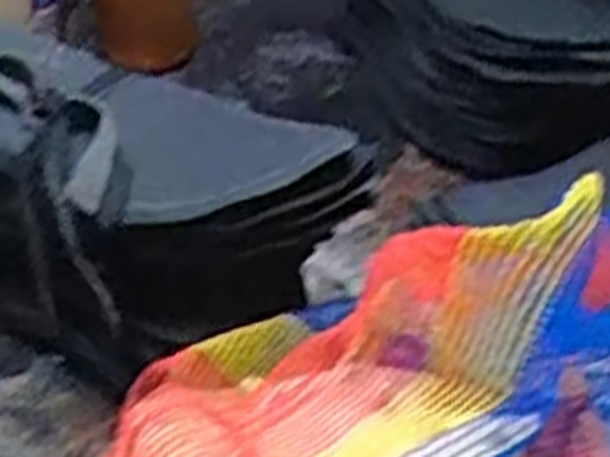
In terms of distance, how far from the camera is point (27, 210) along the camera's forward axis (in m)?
0.482

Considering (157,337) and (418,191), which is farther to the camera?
(418,191)

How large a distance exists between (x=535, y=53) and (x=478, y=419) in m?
0.312

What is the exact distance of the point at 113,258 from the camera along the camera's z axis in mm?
458

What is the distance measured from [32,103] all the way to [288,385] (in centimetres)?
15.3

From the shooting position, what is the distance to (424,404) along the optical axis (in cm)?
39.0

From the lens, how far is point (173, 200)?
17.30 inches

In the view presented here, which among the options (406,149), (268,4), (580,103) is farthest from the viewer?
(268,4)

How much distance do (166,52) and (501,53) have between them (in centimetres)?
21.0

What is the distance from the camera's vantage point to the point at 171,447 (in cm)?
41.2

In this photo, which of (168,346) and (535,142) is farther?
(535,142)

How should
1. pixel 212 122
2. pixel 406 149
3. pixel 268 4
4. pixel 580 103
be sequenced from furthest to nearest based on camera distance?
pixel 268 4 > pixel 406 149 > pixel 580 103 > pixel 212 122

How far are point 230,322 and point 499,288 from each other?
141 millimetres

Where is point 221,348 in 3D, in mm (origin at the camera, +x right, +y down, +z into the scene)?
(-31, 45, 448)

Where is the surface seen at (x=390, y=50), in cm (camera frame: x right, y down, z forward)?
(5.3, -10.9, 73.9)

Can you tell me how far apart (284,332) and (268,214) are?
0.052m

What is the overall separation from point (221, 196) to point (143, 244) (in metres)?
0.037

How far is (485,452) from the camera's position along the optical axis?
373mm

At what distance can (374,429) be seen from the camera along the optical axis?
15.47 inches

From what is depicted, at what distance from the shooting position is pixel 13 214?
490 mm

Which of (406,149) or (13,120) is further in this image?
(406,149)

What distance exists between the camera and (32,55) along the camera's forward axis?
1.605 ft

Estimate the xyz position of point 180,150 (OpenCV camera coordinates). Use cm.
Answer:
(-4.7, -2.9, 45.6)
